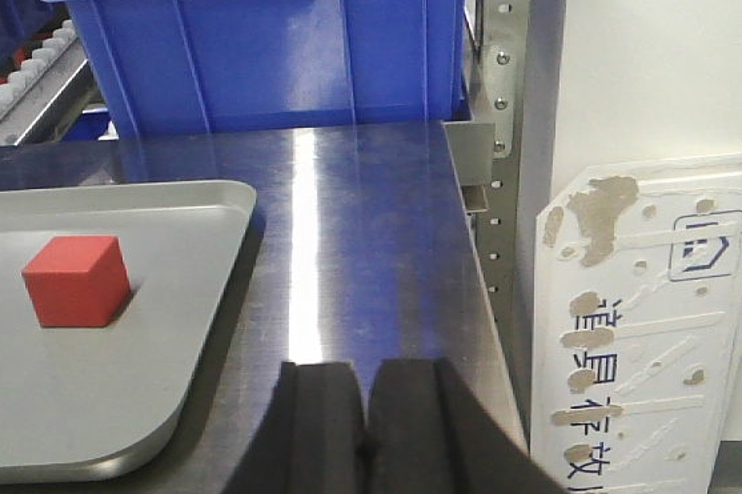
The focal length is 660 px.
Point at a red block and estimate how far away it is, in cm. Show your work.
Location: (73, 281)
Opposite edges: (25, 280), (128, 280)
Apparent size = 128 − 25 = 103 px
Physical size ≈ 5.3 cm
Depth = focal length × physical size ÷ apparent size = 660 × 5.3 ÷ 103 = 34.0 cm
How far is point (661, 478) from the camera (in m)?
1.099
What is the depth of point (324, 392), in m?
0.099
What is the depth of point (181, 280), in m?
0.390
